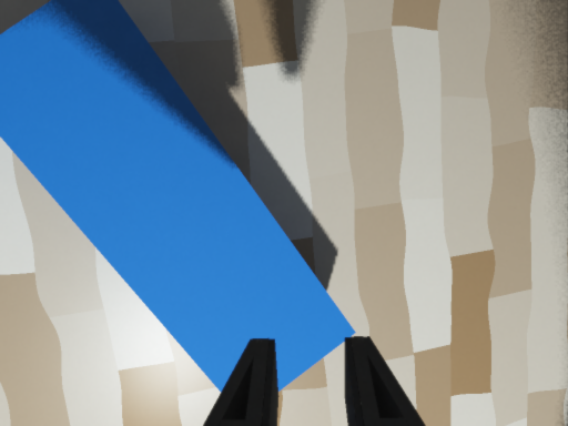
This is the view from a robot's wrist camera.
Question: I need to know which of pixel (496, 273) and pixel (74, 154) is farther from the camera.
Answer: pixel (496, 273)

Question: Given the block at (158, 190) and pixel (296, 213), return the one farther from the camera.
Answer: pixel (296, 213)

Question: Give the depth of pixel (131, 345) relative to the camera. I need it in centimetres.
Answer: 24.0cm

Question: Let me know how far beyond pixel (61, 180) pixel (487, 373) sits along the viewing direction. I need it in centimetres.
Answer: 11.3cm

Question: How far is the block at (158, 190) to pixel (253, 313)? I need it in centimetres.
Answer: 6.3cm

